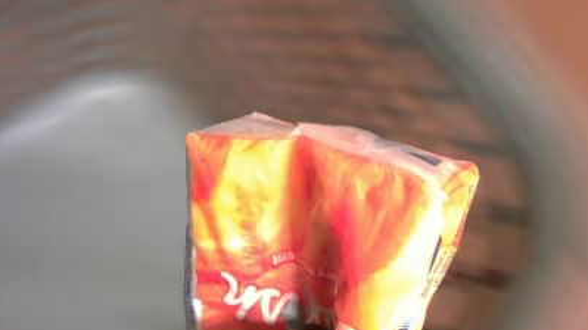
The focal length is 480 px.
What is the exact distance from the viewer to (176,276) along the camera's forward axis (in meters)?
0.379

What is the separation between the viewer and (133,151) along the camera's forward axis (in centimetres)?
40.0

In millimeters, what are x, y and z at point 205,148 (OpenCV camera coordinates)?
(-17, -3, 100)

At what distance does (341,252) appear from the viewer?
0.087m

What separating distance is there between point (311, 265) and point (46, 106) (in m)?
0.355

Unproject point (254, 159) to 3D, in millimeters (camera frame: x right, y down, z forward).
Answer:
(-8, -1, 99)

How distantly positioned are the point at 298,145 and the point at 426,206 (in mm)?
32

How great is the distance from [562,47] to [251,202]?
0.509 m

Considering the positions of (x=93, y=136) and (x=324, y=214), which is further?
(x=93, y=136)

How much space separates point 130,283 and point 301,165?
30.6 cm

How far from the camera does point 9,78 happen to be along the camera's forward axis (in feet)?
1.247

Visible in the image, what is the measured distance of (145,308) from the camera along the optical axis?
1.189 feet

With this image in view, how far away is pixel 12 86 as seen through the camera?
38.1 centimetres

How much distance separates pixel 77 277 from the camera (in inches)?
13.99

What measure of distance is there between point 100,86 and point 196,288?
0.345 metres

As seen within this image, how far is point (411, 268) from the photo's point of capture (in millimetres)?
80

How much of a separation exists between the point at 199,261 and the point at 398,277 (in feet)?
0.142

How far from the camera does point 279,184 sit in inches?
3.91

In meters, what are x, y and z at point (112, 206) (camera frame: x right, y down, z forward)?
(-0.136, 0.032, 0.380)

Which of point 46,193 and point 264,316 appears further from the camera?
point 46,193
